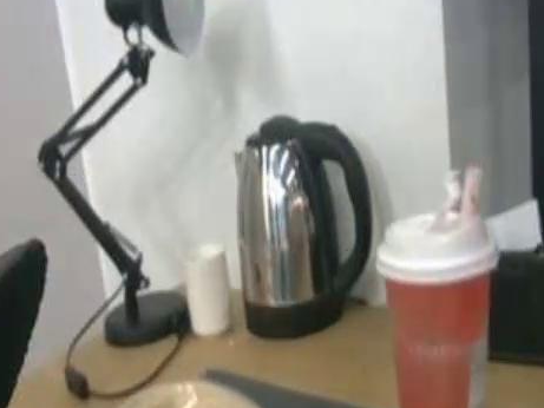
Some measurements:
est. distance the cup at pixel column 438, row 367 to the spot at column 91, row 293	41.0 inches
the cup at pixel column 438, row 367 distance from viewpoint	16.8 inches
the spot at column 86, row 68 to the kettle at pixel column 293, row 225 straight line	24.2 inches
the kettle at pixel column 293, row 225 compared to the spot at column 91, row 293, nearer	the kettle at pixel column 293, row 225
